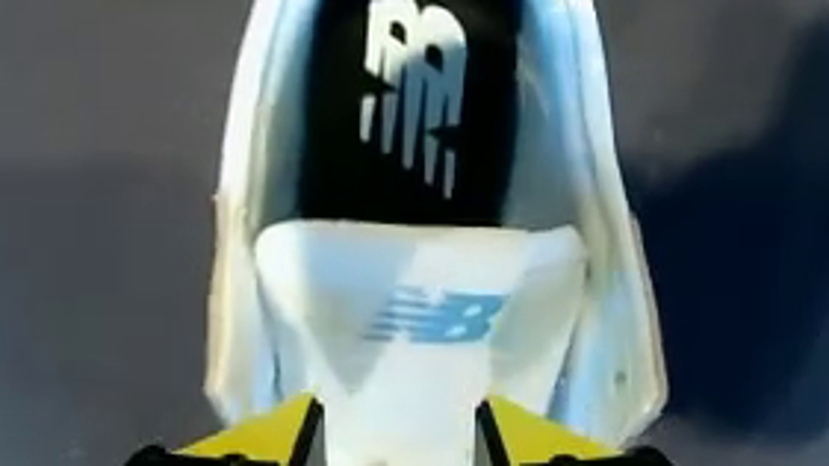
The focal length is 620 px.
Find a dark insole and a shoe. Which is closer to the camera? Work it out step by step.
Dark insole: at (408, 140), depth ≈ 17.4 cm
Shoe: at (429, 249), depth ≈ 11.7 cm
Comparison: 11.7 < 17.4
Closer: shoe
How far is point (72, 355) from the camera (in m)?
0.225
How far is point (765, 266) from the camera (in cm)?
21.8
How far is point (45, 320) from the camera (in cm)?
22.4
